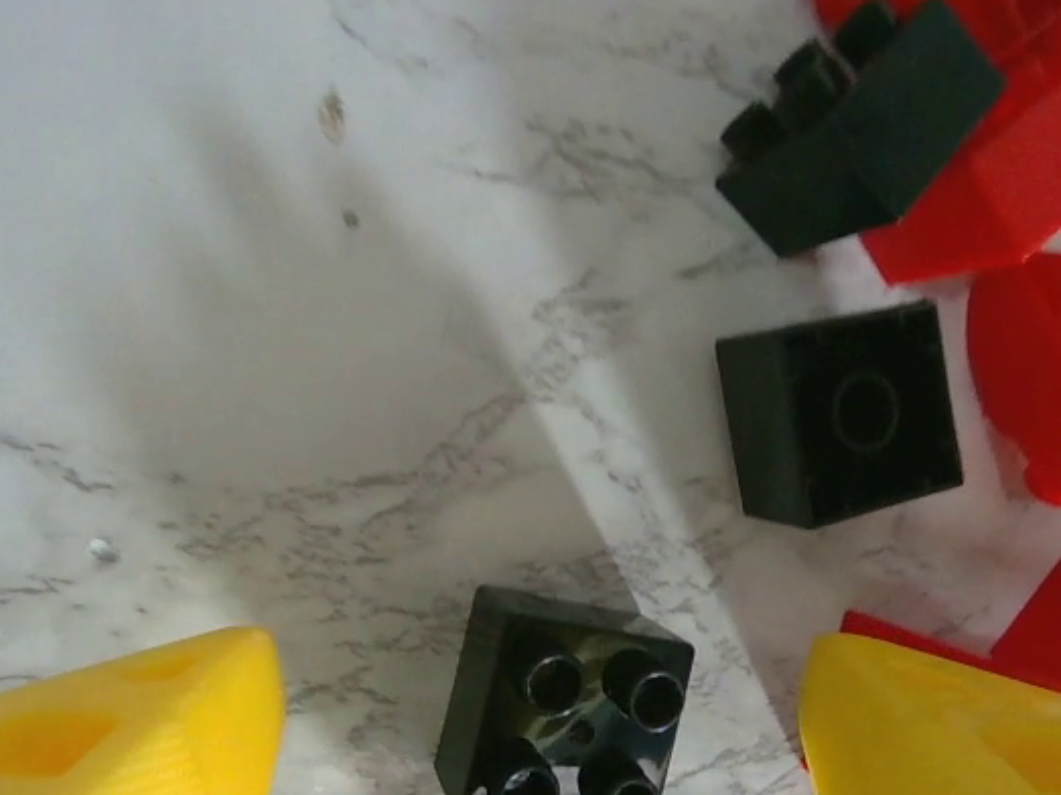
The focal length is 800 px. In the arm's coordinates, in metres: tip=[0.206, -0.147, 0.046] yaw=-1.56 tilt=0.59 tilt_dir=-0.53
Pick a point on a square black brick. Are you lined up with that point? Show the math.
Square black brick: pixel (567, 702)
Where the gripper would land: (499, 629)
Gap right in the image ~ 0.009 m
Gap up in the image ~ -0.010 m
Image right, in the arm's axes = (cos(yaw), sin(yaw)) = (cos(-1.56), sin(-1.56)) = (0.011, -1.000)
Image up, in the arm's axes = (-sin(yaw), cos(yaw)) = (1.000, 0.011)
Move = gap right * image right + gap up * image up = 0.009 * (0.011, -1.000) + (-0.010) * (1.000, 0.011) = (-0.010, -0.009) m
Target = tip + move = (0.206, -0.147) + (-0.010, -0.009) = (0.196, -0.156) m
Distance to move = sqrt((-0.010)**2 + (-0.009)**2) = 0.013 m
Lined up (within 0.02 m)? 0.013 < 0.02, so yes
